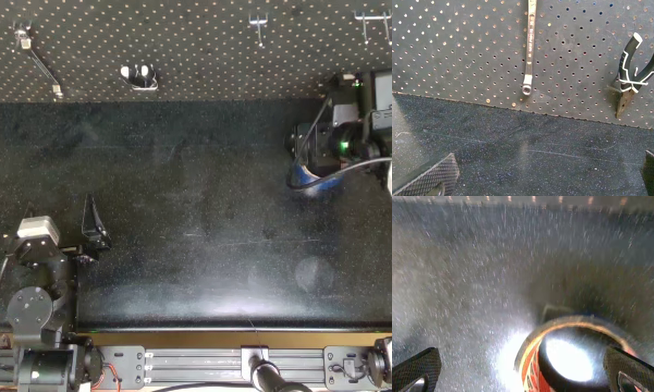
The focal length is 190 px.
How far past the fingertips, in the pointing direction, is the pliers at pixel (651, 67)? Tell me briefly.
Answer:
About 204 millimeters.
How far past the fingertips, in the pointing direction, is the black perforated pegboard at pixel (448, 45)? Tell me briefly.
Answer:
261 millimeters from the fingertips.
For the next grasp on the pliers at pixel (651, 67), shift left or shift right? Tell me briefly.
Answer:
Looks like right.
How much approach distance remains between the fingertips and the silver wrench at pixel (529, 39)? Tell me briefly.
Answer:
The silver wrench at pixel (529, 39) is 248 millimeters ahead.
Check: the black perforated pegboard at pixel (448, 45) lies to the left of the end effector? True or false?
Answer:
True.
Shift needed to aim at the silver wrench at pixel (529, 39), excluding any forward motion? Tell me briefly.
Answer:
Jog 40 millimeters to the left and 13 millimeters up.
